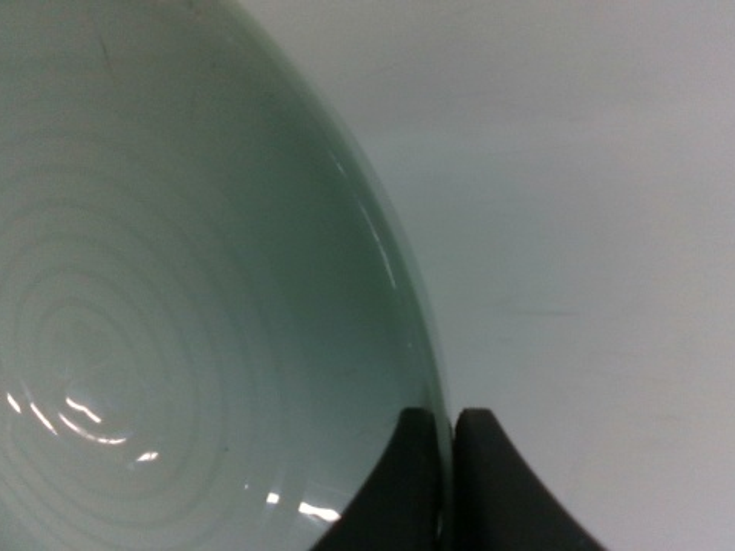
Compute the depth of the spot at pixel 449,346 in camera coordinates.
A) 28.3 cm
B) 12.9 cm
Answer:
A)
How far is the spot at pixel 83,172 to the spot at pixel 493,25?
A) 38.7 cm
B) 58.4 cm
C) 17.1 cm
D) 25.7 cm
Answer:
C)
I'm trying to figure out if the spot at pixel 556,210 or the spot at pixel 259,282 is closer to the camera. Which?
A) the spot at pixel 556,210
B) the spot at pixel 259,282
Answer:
B)
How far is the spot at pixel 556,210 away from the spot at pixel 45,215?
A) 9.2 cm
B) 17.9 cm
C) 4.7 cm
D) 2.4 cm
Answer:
B)
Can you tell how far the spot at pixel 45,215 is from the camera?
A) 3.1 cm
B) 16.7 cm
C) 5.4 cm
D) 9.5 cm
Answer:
B)
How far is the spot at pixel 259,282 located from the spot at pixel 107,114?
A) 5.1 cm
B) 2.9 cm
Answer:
A)
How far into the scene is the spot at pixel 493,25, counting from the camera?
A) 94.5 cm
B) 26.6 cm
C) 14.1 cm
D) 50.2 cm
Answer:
B)
